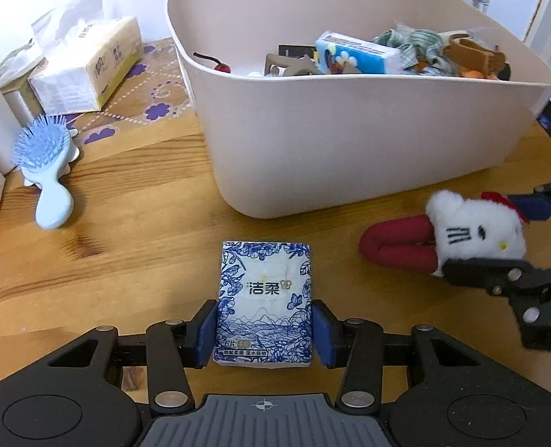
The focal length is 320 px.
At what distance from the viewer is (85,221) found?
0.214 m

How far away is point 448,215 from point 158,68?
1.121 ft

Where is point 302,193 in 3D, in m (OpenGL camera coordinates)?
(0.016, 0.018, -0.187)

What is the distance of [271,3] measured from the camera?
0.816 ft

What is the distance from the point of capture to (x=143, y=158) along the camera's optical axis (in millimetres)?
247

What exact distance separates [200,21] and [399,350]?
285 millimetres

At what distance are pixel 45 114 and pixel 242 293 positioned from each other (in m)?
0.321

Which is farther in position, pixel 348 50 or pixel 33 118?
pixel 33 118

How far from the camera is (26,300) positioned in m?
0.178

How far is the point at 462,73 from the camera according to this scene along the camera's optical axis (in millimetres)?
212

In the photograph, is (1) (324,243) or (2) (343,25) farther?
(2) (343,25)

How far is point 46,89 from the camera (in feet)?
0.801

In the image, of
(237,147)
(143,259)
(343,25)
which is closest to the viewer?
(237,147)

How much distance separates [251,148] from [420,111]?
85 millimetres

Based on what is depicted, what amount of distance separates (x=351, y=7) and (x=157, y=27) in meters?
0.259

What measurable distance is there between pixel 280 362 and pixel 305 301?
28 mm

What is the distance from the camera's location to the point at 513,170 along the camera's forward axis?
265 millimetres

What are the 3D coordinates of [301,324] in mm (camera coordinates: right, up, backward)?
(11, -43, -130)

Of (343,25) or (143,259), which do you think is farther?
(343,25)

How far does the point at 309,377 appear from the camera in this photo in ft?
0.534

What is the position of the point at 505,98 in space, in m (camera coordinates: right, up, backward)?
(0.138, 0.076, -0.144)

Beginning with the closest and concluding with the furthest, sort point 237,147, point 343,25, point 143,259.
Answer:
point 237,147 → point 143,259 → point 343,25

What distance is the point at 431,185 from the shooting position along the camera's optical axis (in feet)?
0.776
